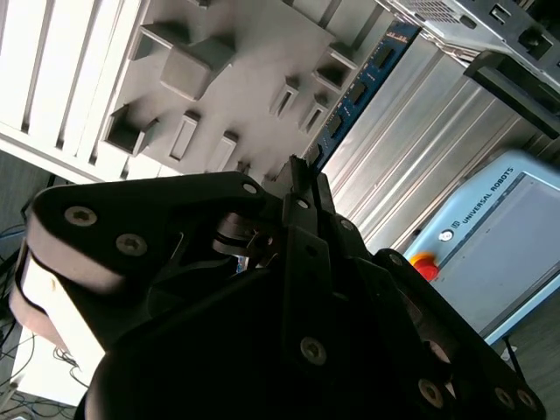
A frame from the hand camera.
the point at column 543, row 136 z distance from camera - 394 millimetres
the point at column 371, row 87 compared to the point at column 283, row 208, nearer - the point at column 283, row 208
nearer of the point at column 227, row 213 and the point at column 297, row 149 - the point at column 227, row 213
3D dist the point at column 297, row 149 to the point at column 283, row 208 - 285 millimetres
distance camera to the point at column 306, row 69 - 356 millimetres
